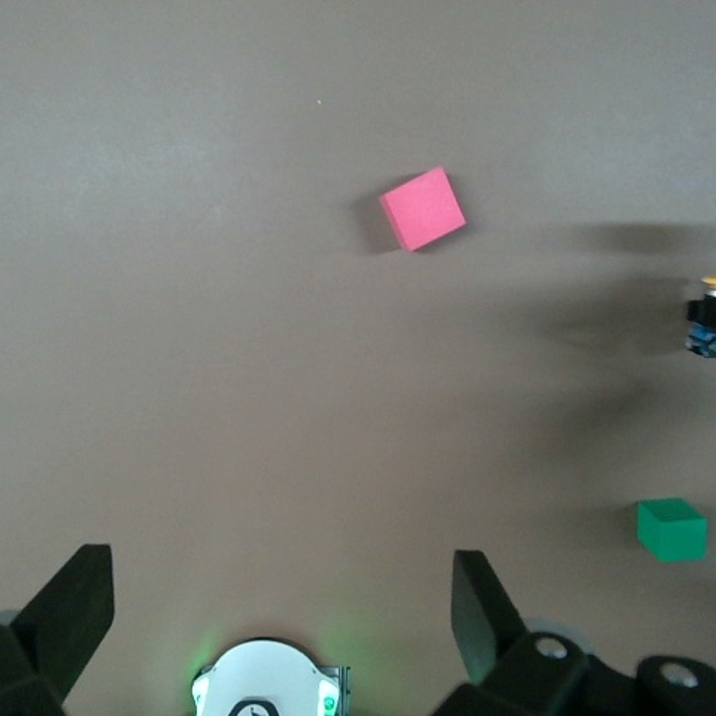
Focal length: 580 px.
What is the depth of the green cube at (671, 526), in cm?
64.5
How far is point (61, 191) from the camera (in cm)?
60.7
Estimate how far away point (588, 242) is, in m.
0.606
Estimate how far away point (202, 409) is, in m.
0.661
